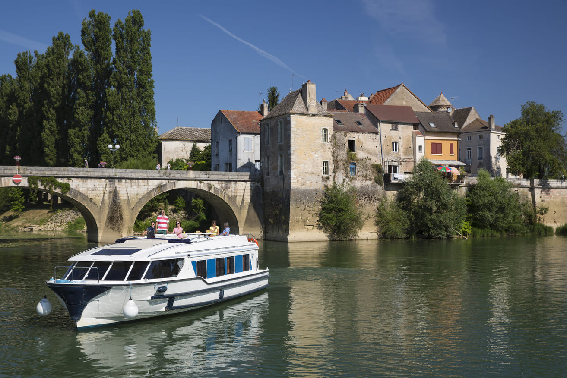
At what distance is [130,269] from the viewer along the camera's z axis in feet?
52.7

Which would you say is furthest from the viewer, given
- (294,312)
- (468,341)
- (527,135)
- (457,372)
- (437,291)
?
(527,135)

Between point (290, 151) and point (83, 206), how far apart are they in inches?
640

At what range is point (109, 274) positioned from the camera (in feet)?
52.8

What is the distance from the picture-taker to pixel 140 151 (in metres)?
47.3

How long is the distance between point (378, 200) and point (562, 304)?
28373mm

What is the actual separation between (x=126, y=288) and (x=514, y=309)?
13140 mm

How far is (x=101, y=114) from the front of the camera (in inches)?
1865

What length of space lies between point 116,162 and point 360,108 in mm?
23600

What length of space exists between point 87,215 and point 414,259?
2425 cm

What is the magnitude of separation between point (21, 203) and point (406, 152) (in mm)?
41261

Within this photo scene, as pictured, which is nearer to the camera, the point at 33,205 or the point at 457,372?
the point at 457,372

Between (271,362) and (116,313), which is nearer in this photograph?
(271,362)

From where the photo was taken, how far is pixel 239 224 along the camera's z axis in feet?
150

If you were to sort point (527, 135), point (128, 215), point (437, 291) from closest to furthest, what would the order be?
1. point (437, 291)
2. point (128, 215)
3. point (527, 135)

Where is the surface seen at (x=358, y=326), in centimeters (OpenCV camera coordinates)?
(231, 423, 1642)

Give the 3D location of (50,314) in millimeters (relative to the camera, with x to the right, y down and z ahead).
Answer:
(-7752, 4178, 17795)

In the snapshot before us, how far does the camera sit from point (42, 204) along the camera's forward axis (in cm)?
5892

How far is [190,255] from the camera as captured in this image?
18044 millimetres

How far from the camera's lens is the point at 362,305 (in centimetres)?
1933

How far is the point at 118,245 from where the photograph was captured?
18019 mm

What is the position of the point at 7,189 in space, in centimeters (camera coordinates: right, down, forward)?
(-3118, 7, 6037)

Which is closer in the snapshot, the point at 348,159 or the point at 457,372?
the point at 457,372
